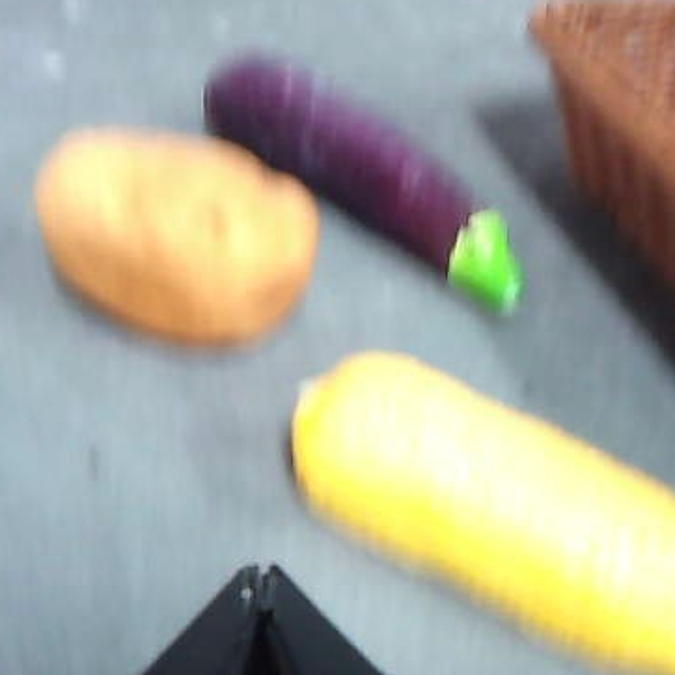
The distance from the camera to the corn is 0.206 m.
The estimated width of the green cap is 0.026 m.
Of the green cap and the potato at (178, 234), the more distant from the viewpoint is the green cap.
